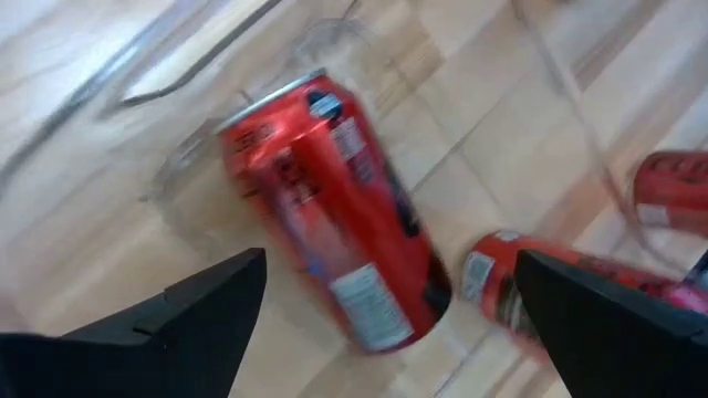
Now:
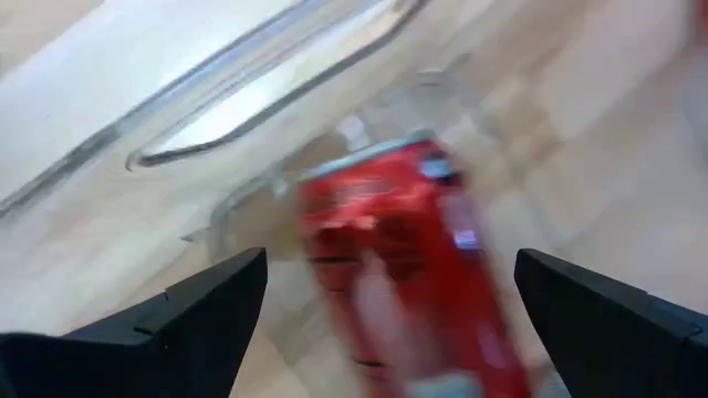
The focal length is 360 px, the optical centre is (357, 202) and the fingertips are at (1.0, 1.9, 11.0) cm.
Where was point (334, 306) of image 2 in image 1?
[266, 225]
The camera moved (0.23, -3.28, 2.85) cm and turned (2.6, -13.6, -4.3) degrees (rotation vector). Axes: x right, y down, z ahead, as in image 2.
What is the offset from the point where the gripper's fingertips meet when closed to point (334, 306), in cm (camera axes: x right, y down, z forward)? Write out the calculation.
Same point in image 1: (266, 225)
Lens distortion: small
With the camera's turn undone = (266, 225) rotated by (-2.6, 13.6, 4.3) degrees = (351, 237)
Disparity in y = 237 − 306 = -69 px
Pixels from centre = 237 − 202 = 35 px
Depth = (focal length × move down − pixels from centre × move ahead) ÷ disparity = (360 × (-3.28) − 35 × 2.85) ÷ (-69) = (-1180.8 − 99.75) ÷ (-69) = -1280.55 ÷ (-69) = 18.6 cm
Right of the camera = (x − centre x) × depth ÷ focal length = (334 − 357) × 18.6 ÷ 360 = -1.2 cm
Down from the camera = (y − centre y) × depth ÷ focal length = (306 − 202) × 18.6 ÷ 360 = 5.4 cm
From the fingertips = (right, down, depth) − fingertips = (-1.2, 5.4, 18.6) − (1.0, 1.9, 11.0) = (-2.2, 3.5, 7.6) cm
Between the fingers? no
